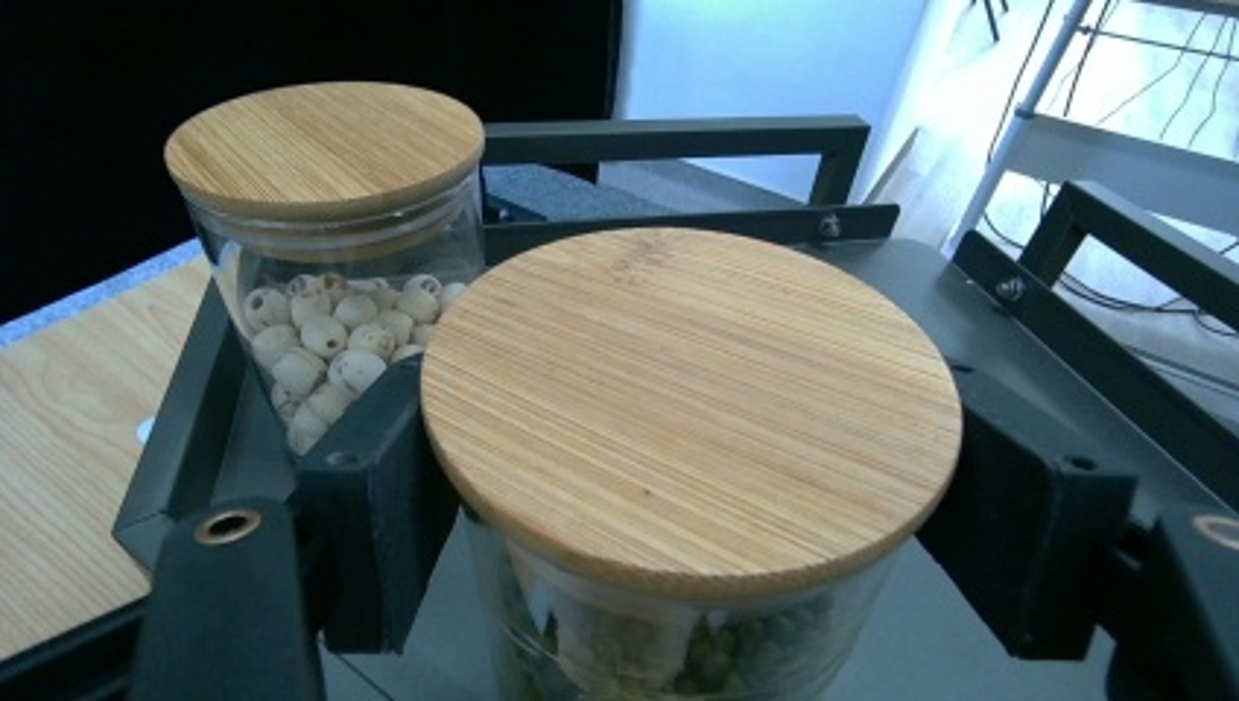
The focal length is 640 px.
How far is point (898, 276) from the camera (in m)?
0.276
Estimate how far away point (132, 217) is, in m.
1.040
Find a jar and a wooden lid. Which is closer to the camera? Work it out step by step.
Jar: pixel (325, 167), depth ≈ 12.9 cm
Wooden lid: pixel (691, 401), depth ≈ 6.4 cm
Depths: 6.4 < 12.9
Closer: wooden lid
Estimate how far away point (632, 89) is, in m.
1.759
